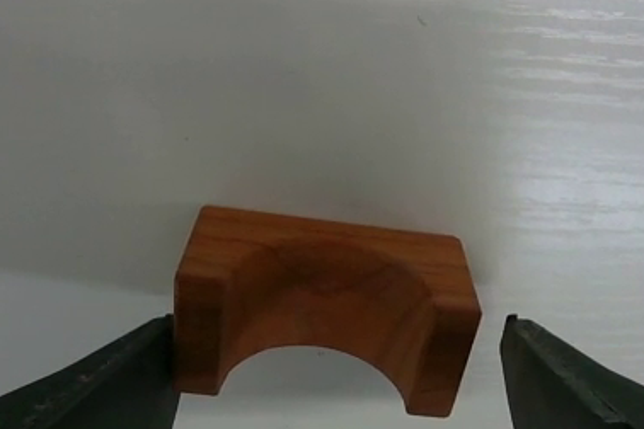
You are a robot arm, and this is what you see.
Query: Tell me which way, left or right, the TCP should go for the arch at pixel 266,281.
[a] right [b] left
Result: [b] left
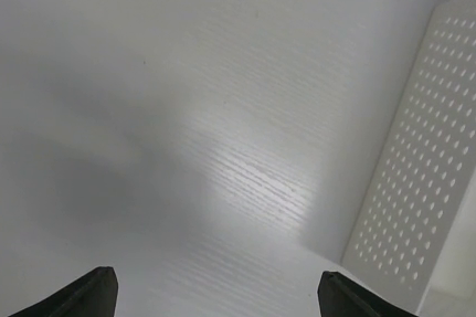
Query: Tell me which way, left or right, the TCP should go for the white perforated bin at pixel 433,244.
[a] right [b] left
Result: [a] right
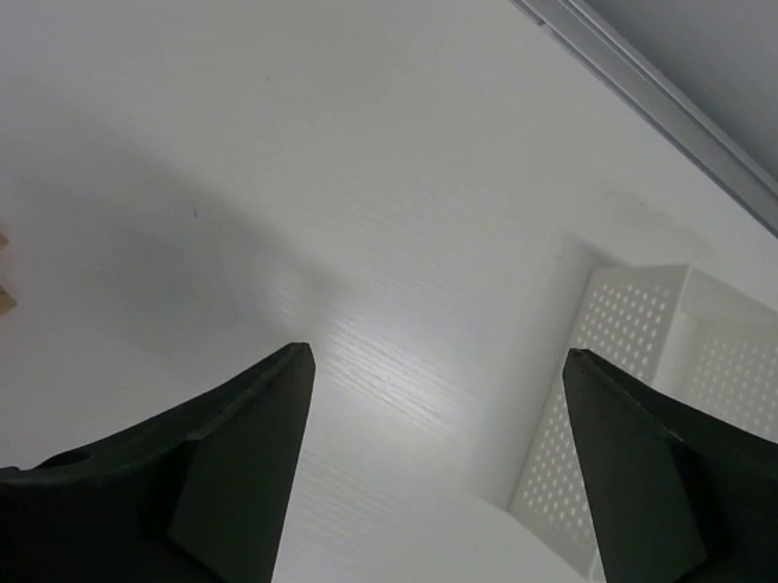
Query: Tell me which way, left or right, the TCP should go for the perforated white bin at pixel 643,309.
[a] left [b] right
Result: [b] right
